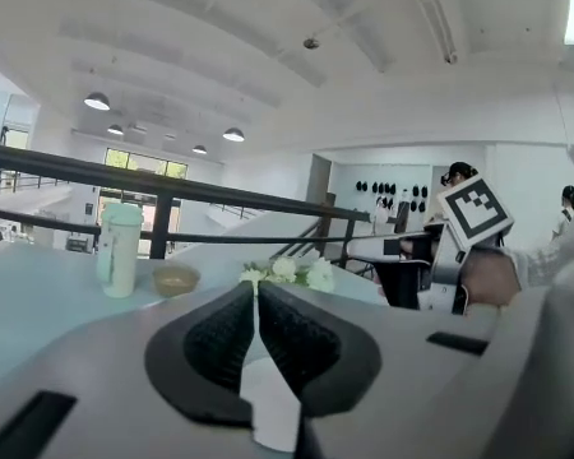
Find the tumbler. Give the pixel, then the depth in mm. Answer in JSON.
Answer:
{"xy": [119, 246], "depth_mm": 280}

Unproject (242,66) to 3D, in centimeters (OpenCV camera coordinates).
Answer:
(-79.5, -329.4, 297.0)

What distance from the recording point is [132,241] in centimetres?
30.3

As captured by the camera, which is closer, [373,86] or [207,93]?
[373,86]

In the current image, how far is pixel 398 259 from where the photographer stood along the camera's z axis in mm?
213

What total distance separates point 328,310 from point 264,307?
0.039 m

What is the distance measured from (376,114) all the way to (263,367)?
380.1 centimetres

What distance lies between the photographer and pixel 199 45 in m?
2.274

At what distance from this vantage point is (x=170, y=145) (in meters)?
5.120

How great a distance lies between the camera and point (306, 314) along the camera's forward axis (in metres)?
0.079

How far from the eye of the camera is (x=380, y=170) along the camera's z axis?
468.9 centimetres

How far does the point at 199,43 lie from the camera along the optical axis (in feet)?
7.342

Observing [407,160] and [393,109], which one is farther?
[407,160]

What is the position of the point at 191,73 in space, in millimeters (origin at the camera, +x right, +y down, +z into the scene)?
(-1971, -3335, 2935)

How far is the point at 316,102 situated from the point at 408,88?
195.0 centimetres

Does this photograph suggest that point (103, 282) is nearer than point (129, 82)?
Yes

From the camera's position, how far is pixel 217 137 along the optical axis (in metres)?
5.549

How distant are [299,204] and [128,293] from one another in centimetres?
90.0
